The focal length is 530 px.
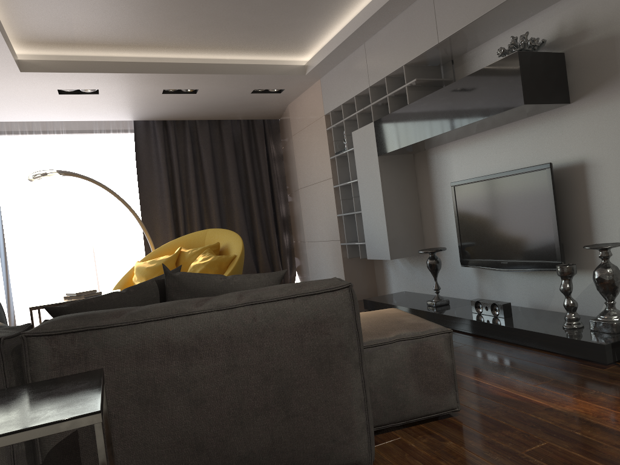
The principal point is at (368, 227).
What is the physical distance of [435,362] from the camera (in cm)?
225

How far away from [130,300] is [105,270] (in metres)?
5.61

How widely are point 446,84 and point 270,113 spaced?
139 inches

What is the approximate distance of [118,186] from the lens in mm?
7065

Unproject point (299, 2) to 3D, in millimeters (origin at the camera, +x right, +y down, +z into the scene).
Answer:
(-554, -1805, 4282)

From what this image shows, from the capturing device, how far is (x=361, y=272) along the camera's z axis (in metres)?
6.02

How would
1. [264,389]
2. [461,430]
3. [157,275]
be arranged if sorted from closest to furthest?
[264,389], [461,430], [157,275]

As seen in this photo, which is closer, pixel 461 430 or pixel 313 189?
pixel 461 430

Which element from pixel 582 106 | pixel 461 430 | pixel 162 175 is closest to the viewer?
pixel 461 430

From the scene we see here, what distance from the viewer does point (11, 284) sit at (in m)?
6.43

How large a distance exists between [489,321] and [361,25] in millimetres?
2610

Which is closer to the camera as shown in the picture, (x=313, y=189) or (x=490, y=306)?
(x=490, y=306)

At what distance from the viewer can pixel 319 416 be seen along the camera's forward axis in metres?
1.78

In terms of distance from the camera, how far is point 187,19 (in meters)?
4.35

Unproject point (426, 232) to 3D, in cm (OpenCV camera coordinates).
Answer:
(55, 5, 501)

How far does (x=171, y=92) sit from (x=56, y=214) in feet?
7.95

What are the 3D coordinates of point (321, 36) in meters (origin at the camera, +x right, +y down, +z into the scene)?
(-0.45, -1.83, 5.10)

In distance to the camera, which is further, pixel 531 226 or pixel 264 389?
pixel 531 226

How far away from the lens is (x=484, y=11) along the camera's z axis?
3.38 m

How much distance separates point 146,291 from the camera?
2.01 m

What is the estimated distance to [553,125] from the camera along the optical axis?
3478 mm

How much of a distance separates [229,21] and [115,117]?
281cm

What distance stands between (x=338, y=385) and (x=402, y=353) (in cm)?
47
